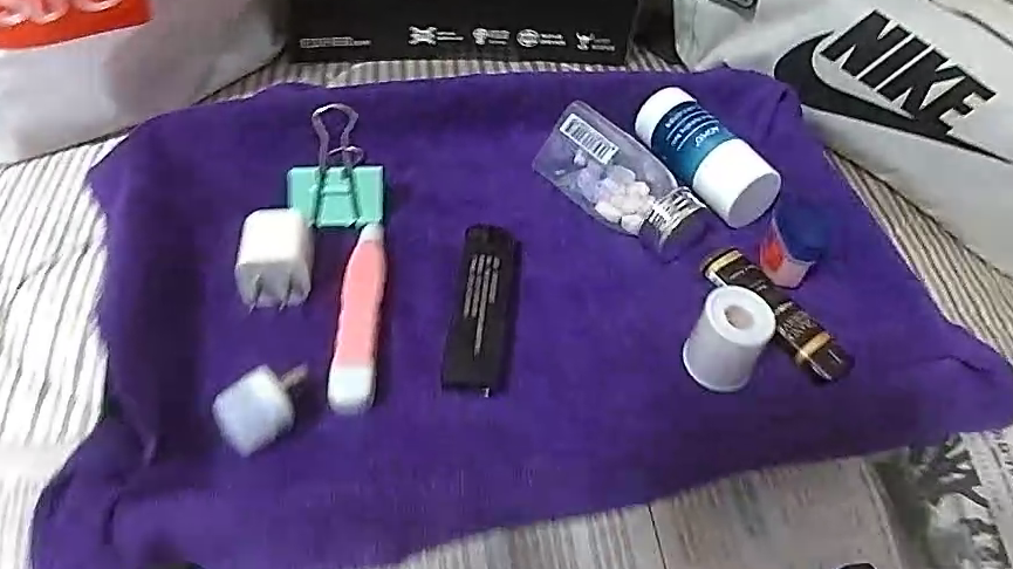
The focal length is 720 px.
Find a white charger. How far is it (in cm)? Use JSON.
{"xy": [274, 260], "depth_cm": 25.9}
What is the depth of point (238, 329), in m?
0.268
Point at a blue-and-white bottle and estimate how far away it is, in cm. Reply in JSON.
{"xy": [702, 149], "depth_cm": 32.0}
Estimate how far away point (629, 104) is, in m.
0.351
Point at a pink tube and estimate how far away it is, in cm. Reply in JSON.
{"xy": [356, 313], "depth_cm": 26.5}
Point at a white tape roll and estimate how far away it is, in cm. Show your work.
Location: (727, 336)
Endpoints: (706, 388), (751, 292)
Span in pixels = sqrt((751 - 706)^2 + (388 - 292)^2) = 106 px
Physical span ≈ 4.1 cm
Distance = focal length * physical span / span in pixels = 720 * 4.1 / 106 = 27.8 cm
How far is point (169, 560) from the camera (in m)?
0.192
